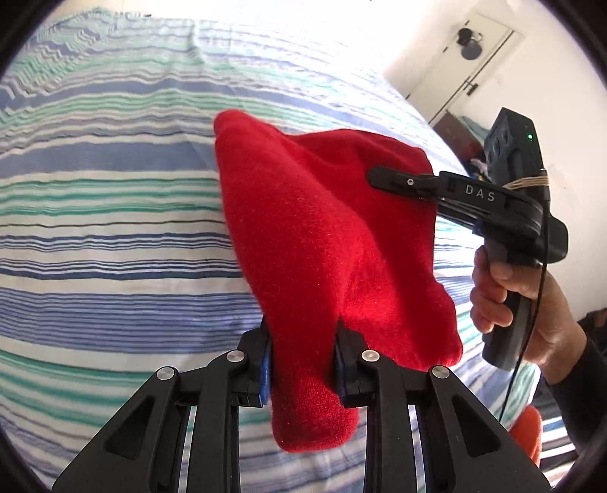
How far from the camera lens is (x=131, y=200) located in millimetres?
208

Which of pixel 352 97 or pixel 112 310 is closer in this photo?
pixel 112 310

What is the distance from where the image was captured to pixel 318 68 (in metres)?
0.66

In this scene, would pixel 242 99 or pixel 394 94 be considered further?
pixel 394 94

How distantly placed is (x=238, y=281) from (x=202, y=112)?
11.74 inches

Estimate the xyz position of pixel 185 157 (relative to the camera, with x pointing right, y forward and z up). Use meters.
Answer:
(-0.152, 0.265, 0.124)

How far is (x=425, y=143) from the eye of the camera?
2.207ft

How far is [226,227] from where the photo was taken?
0.799ft

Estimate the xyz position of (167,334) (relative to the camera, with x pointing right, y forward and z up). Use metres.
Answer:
(-0.114, 0.169, -0.071)

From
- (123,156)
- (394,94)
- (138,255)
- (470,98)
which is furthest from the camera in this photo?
(470,98)

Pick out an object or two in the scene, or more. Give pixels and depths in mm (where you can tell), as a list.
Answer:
- striped bed (114, 212): 193 mm
- red cloth (326, 243)
- white door (470, 64)

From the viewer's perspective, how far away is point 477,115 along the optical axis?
63.28 inches

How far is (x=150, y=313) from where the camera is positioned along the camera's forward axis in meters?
0.17

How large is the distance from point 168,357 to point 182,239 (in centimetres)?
11.6

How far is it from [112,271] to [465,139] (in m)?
2.12

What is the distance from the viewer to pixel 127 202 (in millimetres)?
205

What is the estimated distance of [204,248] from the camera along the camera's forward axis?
222 millimetres

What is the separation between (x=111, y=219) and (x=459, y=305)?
1.719 ft
